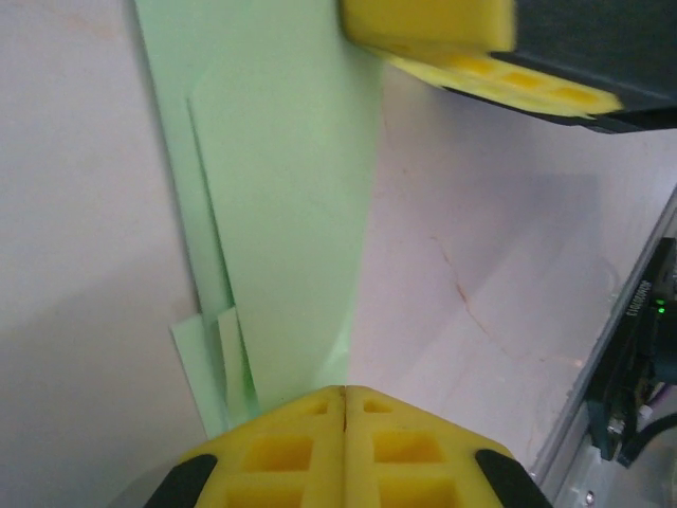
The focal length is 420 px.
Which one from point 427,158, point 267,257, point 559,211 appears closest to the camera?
point 267,257

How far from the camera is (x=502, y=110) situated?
0.149 m

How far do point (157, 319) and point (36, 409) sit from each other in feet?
0.071

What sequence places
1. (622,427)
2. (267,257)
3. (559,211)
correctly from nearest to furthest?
(267,257)
(559,211)
(622,427)

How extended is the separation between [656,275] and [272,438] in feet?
1.190

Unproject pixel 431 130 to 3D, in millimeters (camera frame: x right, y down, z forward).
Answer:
(27, -36, 122)

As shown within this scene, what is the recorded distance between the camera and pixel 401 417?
0.075 m

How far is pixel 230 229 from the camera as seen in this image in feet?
0.269

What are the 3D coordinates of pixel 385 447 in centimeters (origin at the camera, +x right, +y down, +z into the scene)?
(0.8, 3.4, 7.2)

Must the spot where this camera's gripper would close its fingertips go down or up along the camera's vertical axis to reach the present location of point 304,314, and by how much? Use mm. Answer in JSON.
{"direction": "up", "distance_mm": 21}

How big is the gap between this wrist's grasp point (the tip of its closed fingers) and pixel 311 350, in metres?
0.016

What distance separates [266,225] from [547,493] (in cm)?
23.8

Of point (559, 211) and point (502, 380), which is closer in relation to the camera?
point (502, 380)

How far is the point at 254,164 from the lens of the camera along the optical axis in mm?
84

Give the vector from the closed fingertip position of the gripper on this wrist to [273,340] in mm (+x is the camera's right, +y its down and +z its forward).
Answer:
(-16, -16, -1)

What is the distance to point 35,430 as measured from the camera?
0.064m

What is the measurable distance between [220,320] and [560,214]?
173mm

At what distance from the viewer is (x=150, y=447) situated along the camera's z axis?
0.076 meters

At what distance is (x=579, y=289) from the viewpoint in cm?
22.5

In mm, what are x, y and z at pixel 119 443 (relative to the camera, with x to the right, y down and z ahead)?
(-39, 33, 72)

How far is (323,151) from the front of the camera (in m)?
0.096

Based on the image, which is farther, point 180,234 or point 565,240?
point 565,240

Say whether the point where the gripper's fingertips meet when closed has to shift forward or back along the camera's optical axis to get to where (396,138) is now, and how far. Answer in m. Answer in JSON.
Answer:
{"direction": "forward", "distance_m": 0.019}

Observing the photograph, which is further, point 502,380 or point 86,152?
point 502,380

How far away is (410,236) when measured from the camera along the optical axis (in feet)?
0.397

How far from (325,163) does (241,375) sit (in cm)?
5.1

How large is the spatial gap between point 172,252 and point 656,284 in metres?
0.373
